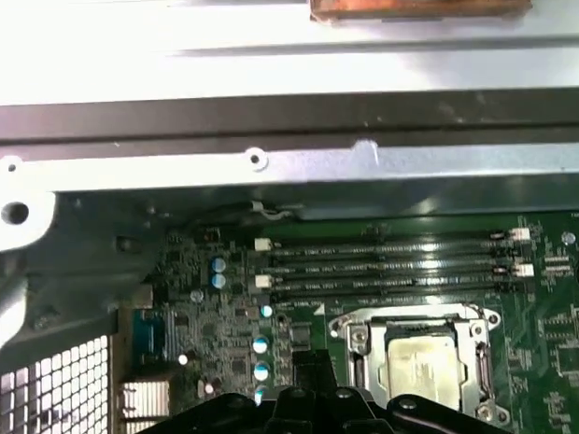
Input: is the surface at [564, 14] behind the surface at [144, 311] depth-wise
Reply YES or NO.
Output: YES
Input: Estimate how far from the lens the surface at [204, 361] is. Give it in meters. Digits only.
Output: 0.214
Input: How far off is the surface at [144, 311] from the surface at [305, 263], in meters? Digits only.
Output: 0.098
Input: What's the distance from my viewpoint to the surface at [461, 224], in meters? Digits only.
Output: 0.224
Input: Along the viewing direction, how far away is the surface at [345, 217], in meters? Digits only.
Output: 0.224
